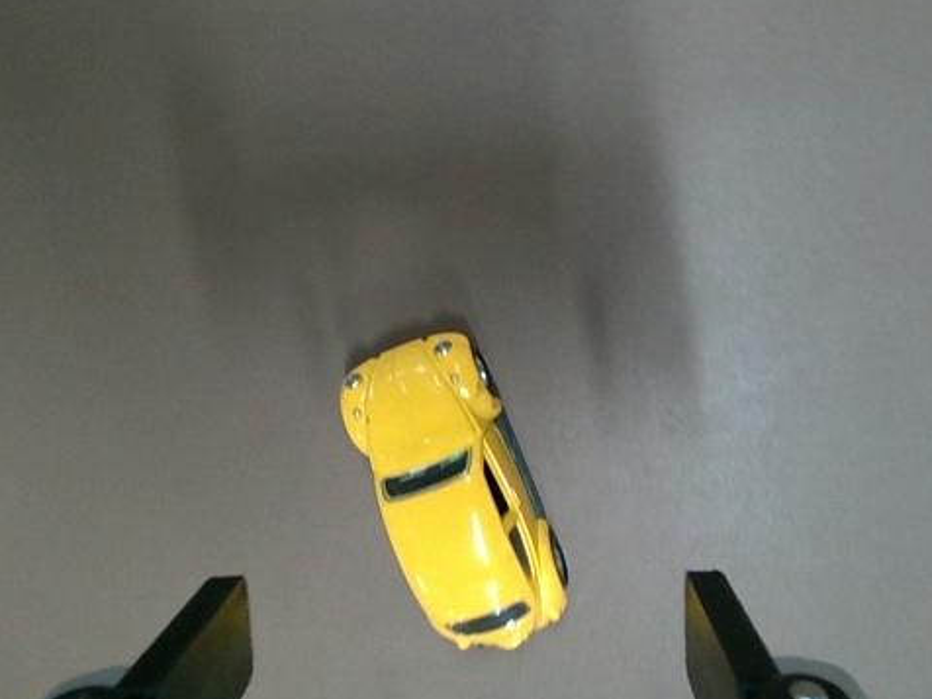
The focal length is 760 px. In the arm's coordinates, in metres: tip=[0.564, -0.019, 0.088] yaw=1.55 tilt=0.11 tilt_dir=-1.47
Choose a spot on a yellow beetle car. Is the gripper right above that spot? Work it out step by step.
Yellow beetle car: pixel (478, 551)
Spot straight below the gripper: (505, 477)
Error right in the picture ≈ -0.008 m
Error up in the picture ≈ -0.018 m
Picture right, in the arm's axes = (cos(yaw), sin(yaw)) = (cos(1.55), sin(1.55)) = (0.021, 1.000)
Picture up, in the arm's axes = (-sin(yaw), cos(yaw)) = (-1.000, 0.021)
Move = error right × picture right + error up × picture up = -0.008 × (0.021, 1.000) + (-0.018) × (-1.000, 0.021) = (0.018, -0.008) m
New position = tip + move = (0.564, -0.019) + (0.018, -0.008) = (0.582, -0.027) m
Distance to move = √(0.018² + (-0.008)²) = 0.01970 m
Lined up (within 0.02 m)? 0.01970 < 0.02, so yes
